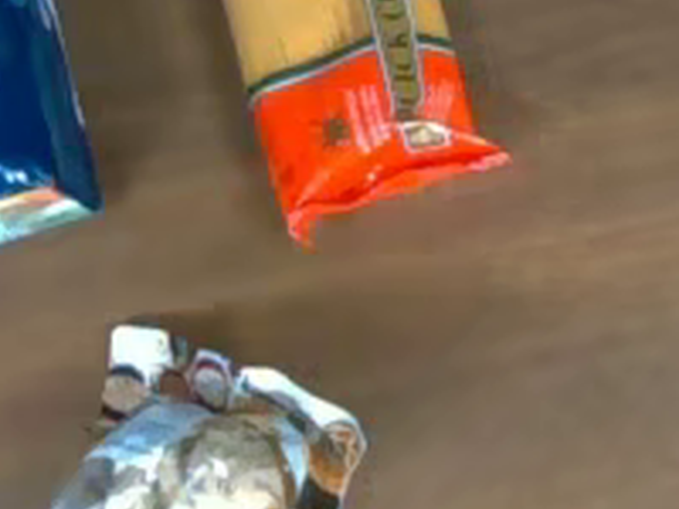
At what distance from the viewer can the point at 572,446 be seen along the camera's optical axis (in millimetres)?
425

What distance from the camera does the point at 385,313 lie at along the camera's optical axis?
0.445m

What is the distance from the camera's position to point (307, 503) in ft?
1.227

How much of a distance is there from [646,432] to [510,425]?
0.054 m

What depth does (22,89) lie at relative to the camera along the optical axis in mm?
428

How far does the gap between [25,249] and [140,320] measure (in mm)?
54

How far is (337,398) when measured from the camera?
442 millimetres

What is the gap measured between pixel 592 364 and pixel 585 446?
3.2cm

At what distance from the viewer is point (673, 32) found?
1.462 feet

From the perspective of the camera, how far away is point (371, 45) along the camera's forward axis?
42.6 cm

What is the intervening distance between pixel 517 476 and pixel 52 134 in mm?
214

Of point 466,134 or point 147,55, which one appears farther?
point 147,55

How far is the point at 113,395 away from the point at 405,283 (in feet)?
0.390

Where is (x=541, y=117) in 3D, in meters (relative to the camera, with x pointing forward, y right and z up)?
(0.448, 0.083, 0.056)

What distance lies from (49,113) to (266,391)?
131 millimetres

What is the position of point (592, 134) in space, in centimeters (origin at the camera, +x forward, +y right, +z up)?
(44.4, 10.3, 5.0)

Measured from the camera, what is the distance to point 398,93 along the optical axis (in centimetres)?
42.0

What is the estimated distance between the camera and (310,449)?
380mm

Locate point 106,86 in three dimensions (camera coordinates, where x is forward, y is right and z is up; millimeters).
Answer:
(478, -89, 67)
